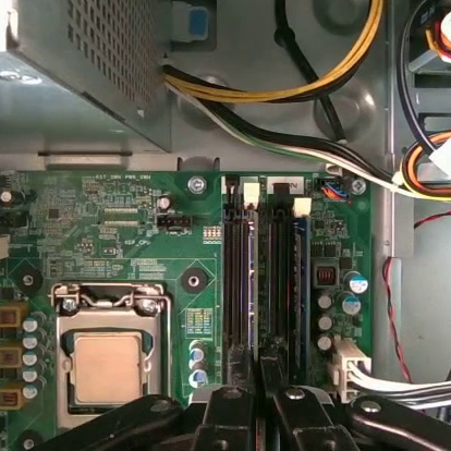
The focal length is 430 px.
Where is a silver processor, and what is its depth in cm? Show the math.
Position in the image: (108, 363)
Opposite edges: (107, 332), (107, 405)
Size in pixels = 405 - 332 = 73 px
Real size: about 3.3 cm
Distance = focal length * real size / size in pixels = 430 * 3.3 / 73 = 19.4 cm
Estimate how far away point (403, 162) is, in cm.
17.1
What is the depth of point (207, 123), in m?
0.202
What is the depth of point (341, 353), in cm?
17.6
